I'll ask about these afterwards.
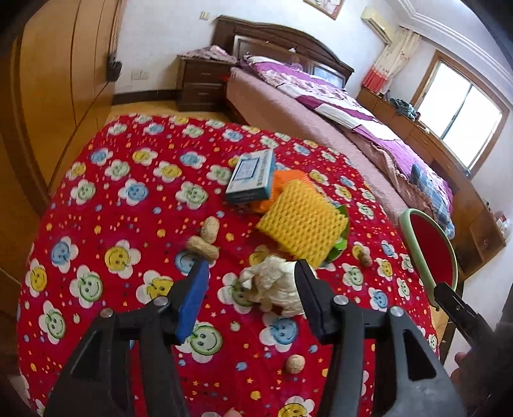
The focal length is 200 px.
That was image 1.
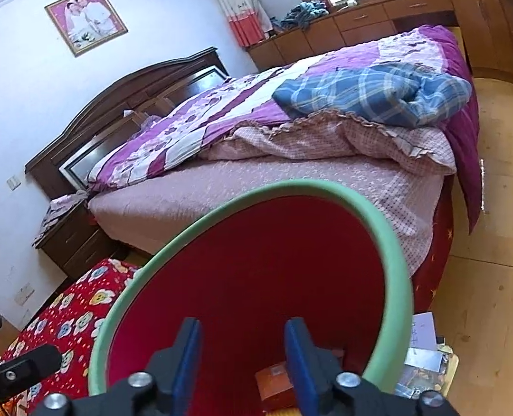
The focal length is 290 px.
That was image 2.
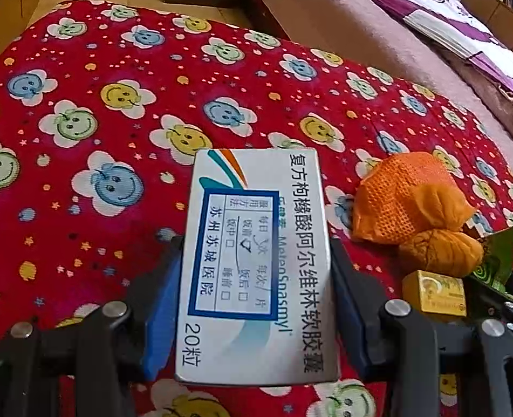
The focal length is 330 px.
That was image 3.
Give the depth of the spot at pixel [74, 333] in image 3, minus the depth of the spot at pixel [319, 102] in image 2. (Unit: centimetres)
-43.7
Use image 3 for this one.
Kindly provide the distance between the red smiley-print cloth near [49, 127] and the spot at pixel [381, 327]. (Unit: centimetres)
19.9
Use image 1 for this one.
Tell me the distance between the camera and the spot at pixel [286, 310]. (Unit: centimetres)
15.5
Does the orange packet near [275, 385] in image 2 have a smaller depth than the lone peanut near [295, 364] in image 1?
No
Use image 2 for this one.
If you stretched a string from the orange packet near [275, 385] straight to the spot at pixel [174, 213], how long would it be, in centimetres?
61.9
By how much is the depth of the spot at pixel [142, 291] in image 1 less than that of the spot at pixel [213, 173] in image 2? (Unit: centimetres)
68.9
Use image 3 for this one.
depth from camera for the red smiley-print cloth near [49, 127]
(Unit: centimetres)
17.0
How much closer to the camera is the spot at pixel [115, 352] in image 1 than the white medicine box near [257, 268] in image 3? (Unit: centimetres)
6.3
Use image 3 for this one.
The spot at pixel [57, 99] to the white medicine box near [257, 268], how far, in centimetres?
17.9
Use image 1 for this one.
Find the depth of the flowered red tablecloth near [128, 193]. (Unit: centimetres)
20.0
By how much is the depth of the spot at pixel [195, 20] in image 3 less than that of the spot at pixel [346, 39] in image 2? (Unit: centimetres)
205.4
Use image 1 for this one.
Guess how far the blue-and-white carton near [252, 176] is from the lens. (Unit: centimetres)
23.1
